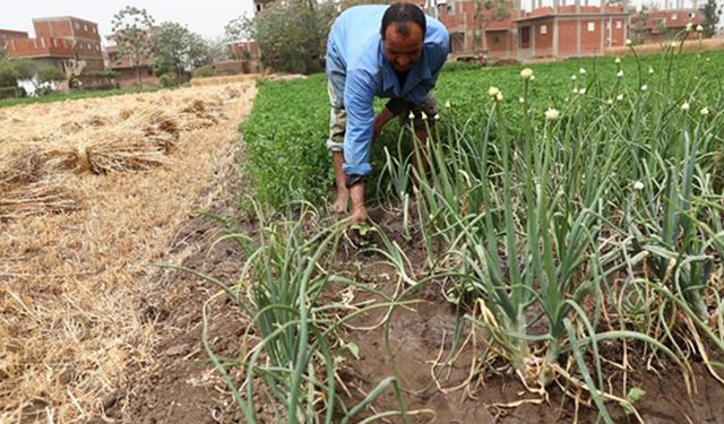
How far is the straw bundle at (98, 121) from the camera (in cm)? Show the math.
Opposite edges: (88, 122), (109, 120)
Physical size ≈ 28.6 cm
Size in pixels = √((109 - 88)² + (122 - 120)²) = 21 px
Focal length ≈ 520 px
Distance = focal length · physical size / size in pixels = 520 · 28.6 / 21 = 708.2 cm
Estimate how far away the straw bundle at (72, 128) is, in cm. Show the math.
Opposite edges: (61, 129), (81, 126)
Physical size ≈ 26.1 cm
Size in pixels = √((81 - 61)² + (129 - 126)²) = 20 px
Distance = focal length · physical size / size in pixels = 520 · 26.1 / 20 = 678.6 cm
